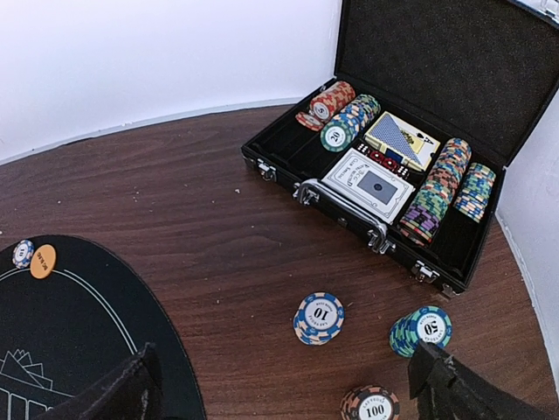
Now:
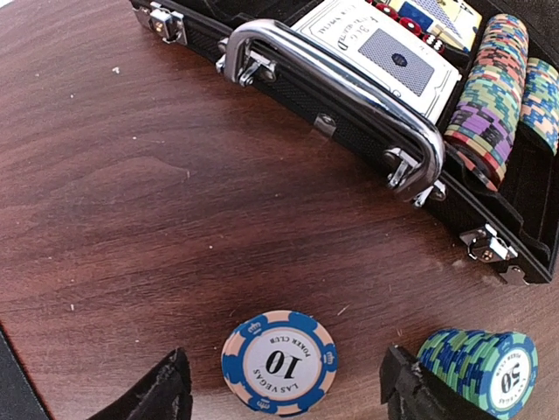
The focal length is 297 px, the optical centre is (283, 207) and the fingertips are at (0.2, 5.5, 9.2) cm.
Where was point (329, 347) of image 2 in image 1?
[340, 308]
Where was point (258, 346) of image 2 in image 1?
[311, 306]
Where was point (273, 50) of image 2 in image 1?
[318, 190]
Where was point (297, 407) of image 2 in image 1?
[326, 333]
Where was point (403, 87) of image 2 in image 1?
[378, 201]
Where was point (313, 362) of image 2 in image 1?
[333, 313]
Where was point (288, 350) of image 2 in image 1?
[323, 308]
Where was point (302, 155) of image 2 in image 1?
[331, 236]
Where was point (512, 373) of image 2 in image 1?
[431, 325]
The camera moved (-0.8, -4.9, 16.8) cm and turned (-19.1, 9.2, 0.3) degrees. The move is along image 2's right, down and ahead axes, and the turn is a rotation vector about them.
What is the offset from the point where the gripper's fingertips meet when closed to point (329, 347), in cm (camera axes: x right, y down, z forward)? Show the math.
Same point in image 1: (340, 308)
Lens distortion: significant, but it mostly cancels in the depth
Corrected for the turn = (340, 308) rotated by (19.1, -9.2, -0.3) degrees = (290, 204)
Shift in y = 204 − 347 = -143 px
Pixels from centre = 204 − 207 = -3 px
Depth = (focal length × move down − pixels from centre × move ahead) / shift = (297 × (-4.9) − (-3) × 16.8) / (-143) = (-1455.3 − (-50.4)) / (-143) = -1404.9 / (-143) = 9.8 cm
Right of the camera ≈ 1.7 cm
Down from the camera ≈ 5.1 cm
Offset = (right, down, depth) − fingertips = (1.7, 5.1, 9.8) − (0.2, 5.5, 9.2) = (1.5, -0.4, 0.6) cm
Would closing now pinch that exact spot? maybe
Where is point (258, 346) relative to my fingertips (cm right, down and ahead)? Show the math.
Same point in image 1: (311, 306)
Lens distortion: significant, but it mostly cancels in the depth
Corrected for the turn = (311, 306) rotated by (19.1, -9.2, -0.3) degrees = (263, 203)
Shift in y = 203 − 346 = -143 px
Pixels from centre = 203 − 207 = -4 px
Depth = (focal length × move down − pixels from centre × move ahead) / shift = (297 × (-4.9) − (-4) × 16.8) / (-143) = (-1455.3 − (-67.2)) / (-143) = -1388.1 / (-143) = 9.7 cm
Right of the camera ≈ -0.9 cm
Down from the camera ≈ 4.9 cm
Offset = (right, down, depth) − fingertips = (-0.9, 4.9, 9.7) − (0.2, 5.5, 9.2) = (-1.1, -0.6, 0.5) cm
Would closing now pinch that exact spot? maybe
